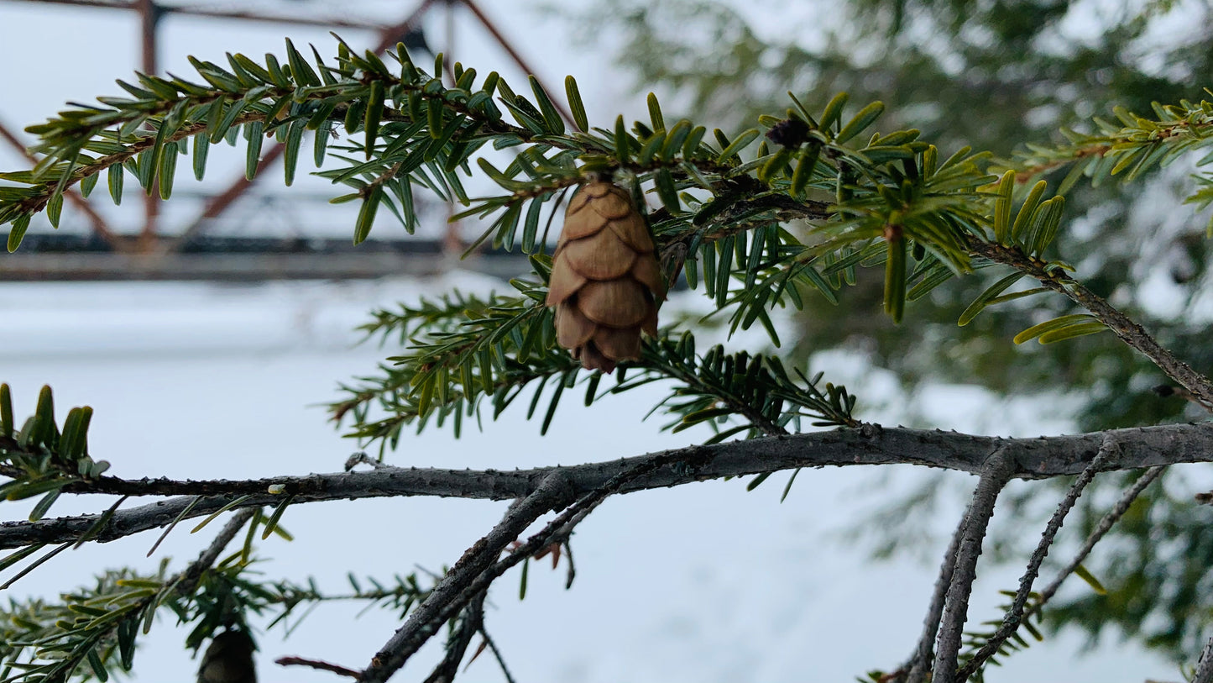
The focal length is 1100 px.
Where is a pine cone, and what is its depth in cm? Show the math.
Pixel: (605, 278)
Opposite edges: (603, 181), (605, 370)
Apparent span = sqrt((605 - 603)**2 + (370 - 181)**2) = 189 px
Physical span ~ 2.0 cm
Depth = focal length * physical span / apparent span = 1100 * 2.0 / 189 = 11.6 cm
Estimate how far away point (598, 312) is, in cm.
11.5
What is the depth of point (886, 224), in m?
0.116
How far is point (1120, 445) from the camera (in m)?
0.144
